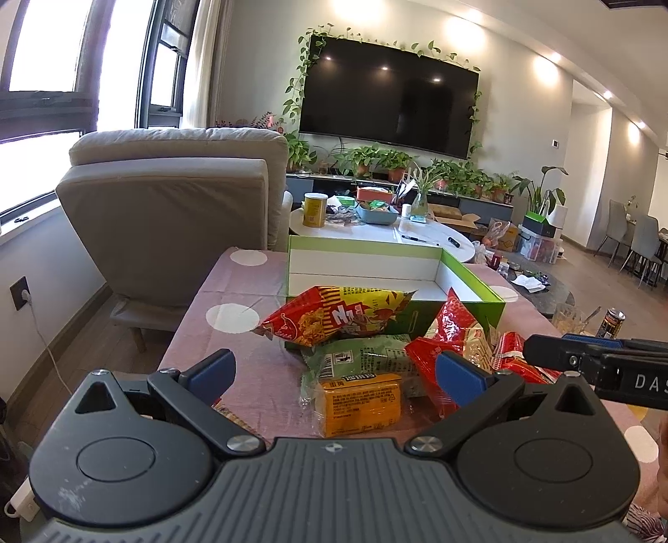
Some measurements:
Query: Along the viewing direction, how far away is point <555, 252>? A rough figure will do.
Result: 2.6 m
Query: Is it point <557, 181> or point <353, 360> that's farther from the camera?
Result: Point <557, 181>
Query: In this picture, how far from the camera is point <530, 176>? A rough figure will do.
Result: 2.9 m
Query: What's the range from the camera to point <406, 61>? A rough figure will do.
Result: 2.2 m
Query: Measured from the camera, is point <316, 390> farther than point <514, 173>?
Result: No
